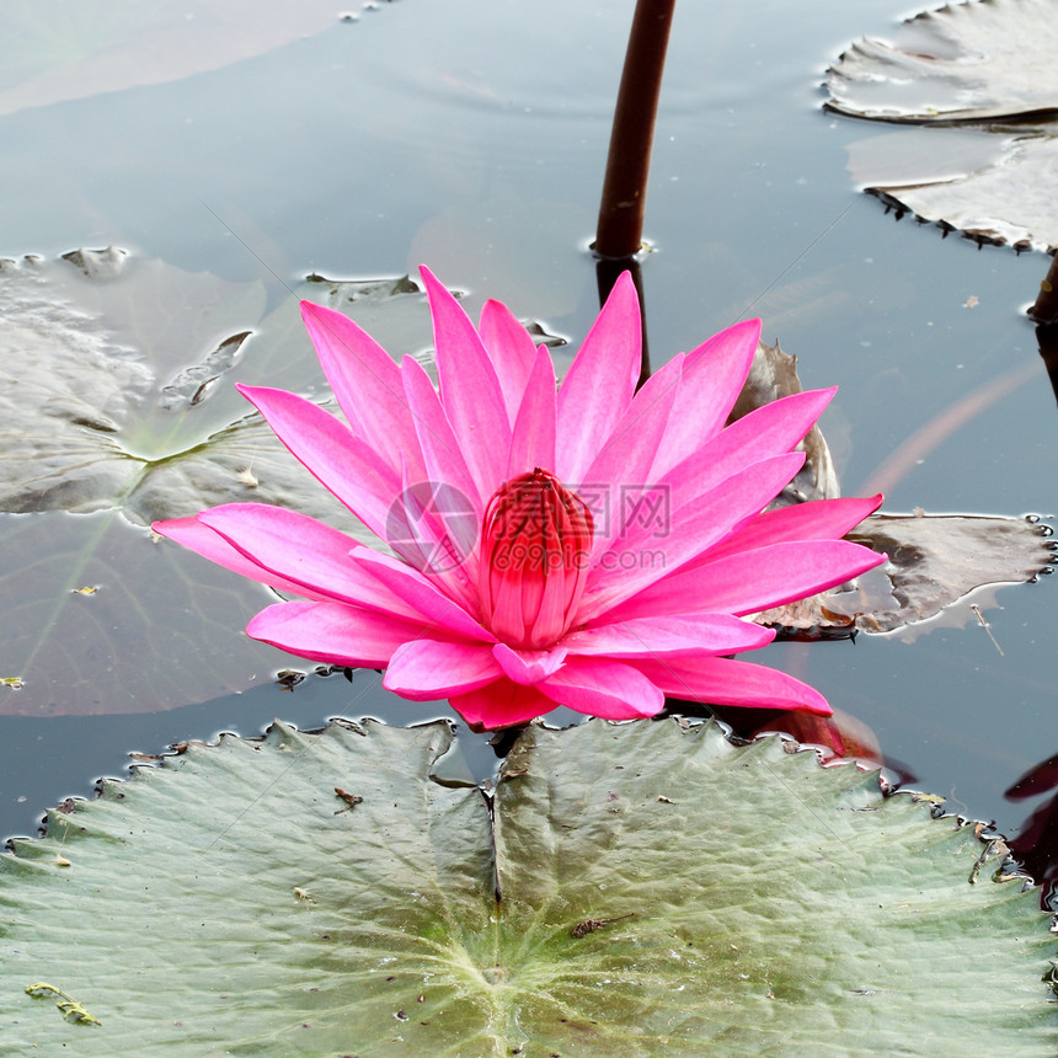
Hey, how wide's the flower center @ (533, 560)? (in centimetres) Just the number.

2.2

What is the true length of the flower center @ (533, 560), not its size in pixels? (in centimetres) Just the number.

3.8

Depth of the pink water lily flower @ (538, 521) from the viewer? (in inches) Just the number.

12.4

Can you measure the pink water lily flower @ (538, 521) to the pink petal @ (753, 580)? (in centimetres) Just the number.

4.8

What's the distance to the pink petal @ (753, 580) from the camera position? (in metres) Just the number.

0.321

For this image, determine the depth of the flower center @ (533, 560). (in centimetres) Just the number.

31.4

